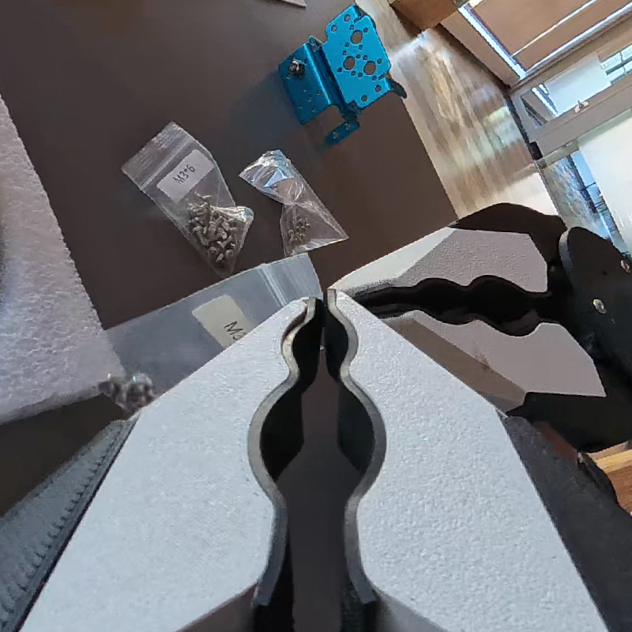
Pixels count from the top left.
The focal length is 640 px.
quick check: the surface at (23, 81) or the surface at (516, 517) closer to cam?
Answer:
The surface at (516, 517).
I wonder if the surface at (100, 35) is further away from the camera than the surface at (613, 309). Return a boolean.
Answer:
True
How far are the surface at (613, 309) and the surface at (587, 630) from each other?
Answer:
Approx. 18.3 cm.
